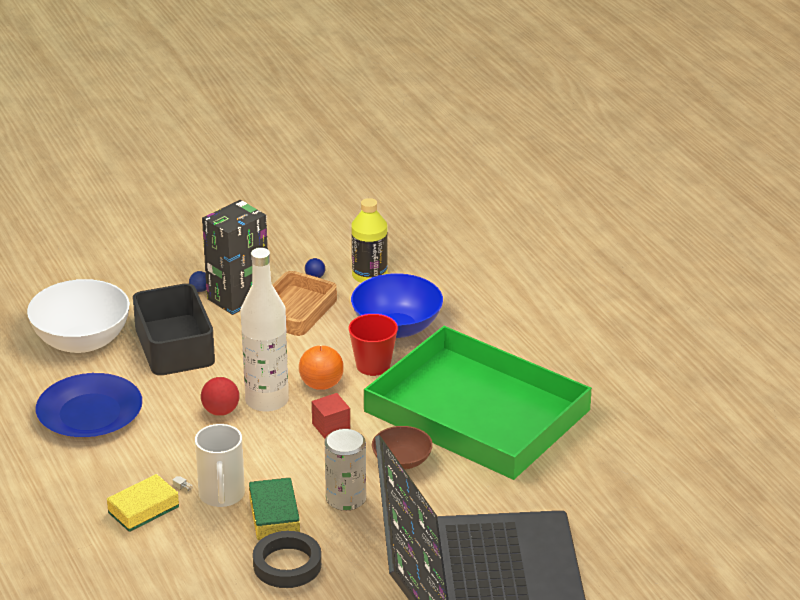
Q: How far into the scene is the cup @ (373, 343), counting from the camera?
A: 3.52 metres
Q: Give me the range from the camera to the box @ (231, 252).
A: 3.65 metres
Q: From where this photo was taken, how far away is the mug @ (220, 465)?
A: 3.21 metres
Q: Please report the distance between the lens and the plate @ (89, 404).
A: 3.50 metres
